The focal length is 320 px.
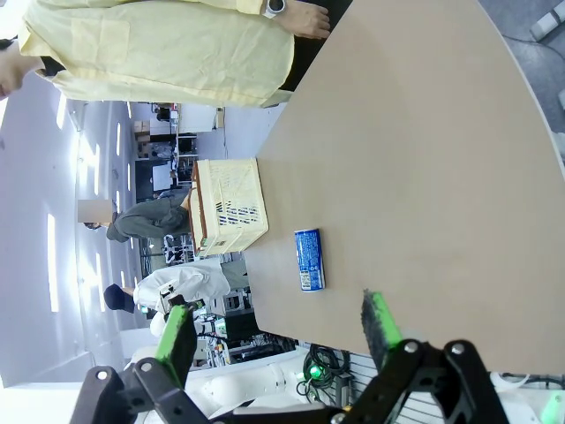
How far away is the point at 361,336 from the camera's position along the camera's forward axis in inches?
22.06

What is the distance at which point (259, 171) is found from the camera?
1020 millimetres

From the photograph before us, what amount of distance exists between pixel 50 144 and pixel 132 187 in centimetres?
172.3

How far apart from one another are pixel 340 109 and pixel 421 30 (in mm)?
231

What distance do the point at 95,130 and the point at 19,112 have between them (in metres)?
2.230

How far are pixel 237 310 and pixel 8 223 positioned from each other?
2476 mm

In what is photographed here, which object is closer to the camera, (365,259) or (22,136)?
(365,259)

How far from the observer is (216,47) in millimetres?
669

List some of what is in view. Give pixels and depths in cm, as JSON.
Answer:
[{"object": "basket", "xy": [229, 207], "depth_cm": 96.0}, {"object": "can", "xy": [308, 260], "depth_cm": 66.3}]

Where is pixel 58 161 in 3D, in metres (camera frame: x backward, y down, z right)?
(-3.385, -0.749, -2.914)

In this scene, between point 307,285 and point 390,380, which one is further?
point 307,285

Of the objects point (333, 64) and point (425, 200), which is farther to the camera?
point (333, 64)

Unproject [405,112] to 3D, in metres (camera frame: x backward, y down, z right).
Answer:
(-0.403, -0.148, 0.172)

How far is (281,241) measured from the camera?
0.901 m

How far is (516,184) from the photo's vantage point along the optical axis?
0.263 m

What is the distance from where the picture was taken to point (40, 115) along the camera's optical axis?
2.849m

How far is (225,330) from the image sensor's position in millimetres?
2918

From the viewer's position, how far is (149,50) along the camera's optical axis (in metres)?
0.620
